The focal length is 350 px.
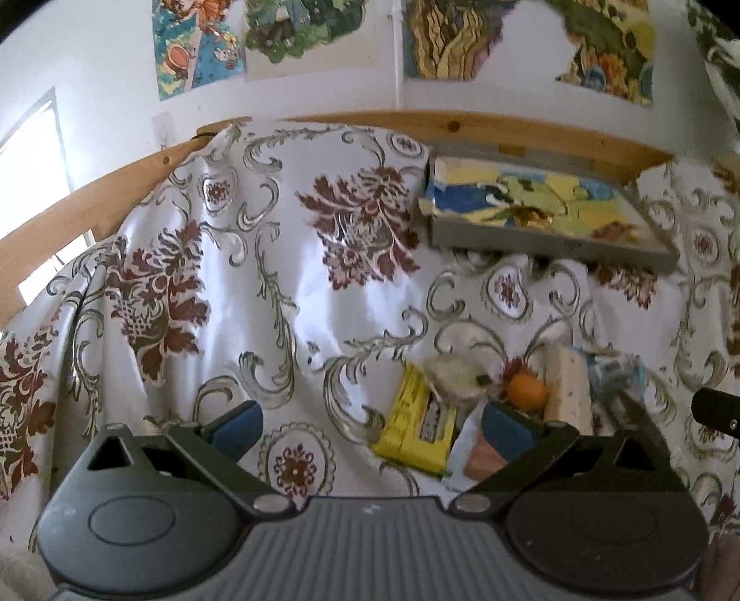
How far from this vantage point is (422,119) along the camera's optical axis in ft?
1.679

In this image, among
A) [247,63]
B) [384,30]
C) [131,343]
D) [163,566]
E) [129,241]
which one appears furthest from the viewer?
[247,63]

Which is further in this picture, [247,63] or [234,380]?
[247,63]

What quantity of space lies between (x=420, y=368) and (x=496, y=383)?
0.075 metres

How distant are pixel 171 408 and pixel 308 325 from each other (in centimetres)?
13.9

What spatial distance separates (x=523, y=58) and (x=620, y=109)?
233 mm

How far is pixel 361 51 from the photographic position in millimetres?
492

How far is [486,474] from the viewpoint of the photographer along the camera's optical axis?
0.226 metres

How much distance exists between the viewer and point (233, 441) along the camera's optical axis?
109mm

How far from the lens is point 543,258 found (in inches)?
15.19

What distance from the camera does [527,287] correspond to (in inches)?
14.40

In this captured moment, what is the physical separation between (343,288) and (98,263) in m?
0.257

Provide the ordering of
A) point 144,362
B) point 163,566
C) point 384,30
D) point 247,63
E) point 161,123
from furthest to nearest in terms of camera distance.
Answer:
point 161,123 → point 247,63 → point 384,30 → point 144,362 → point 163,566

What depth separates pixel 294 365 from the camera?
0.276 m

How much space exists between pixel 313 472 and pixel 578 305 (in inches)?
12.49

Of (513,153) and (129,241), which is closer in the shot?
(129,241)

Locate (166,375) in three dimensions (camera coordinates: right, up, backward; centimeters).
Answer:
(-15.5, -4.1, -22.0)

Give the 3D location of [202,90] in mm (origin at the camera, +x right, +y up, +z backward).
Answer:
(-373, 503, -555)

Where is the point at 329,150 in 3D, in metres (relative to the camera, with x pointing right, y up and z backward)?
(-0.057, 0.225, -0.413)

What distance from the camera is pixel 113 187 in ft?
1.124

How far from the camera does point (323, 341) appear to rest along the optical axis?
0.990 feet

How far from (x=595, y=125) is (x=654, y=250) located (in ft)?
1.191

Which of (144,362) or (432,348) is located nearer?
(144,362)
